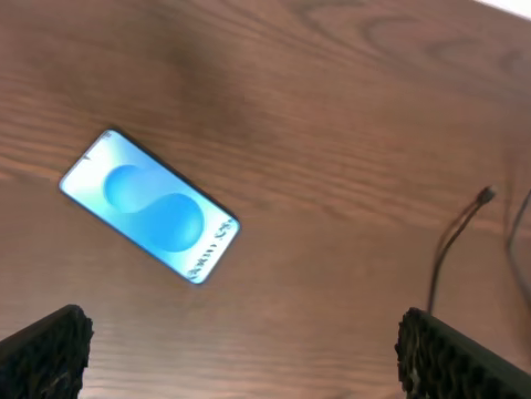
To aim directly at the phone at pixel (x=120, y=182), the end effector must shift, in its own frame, down.
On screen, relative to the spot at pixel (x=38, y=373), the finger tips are higher.
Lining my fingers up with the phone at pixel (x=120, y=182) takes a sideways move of 4.6 inches left.
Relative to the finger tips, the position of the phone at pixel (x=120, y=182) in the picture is higher.
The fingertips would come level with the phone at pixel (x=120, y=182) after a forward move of 9.1 inches.
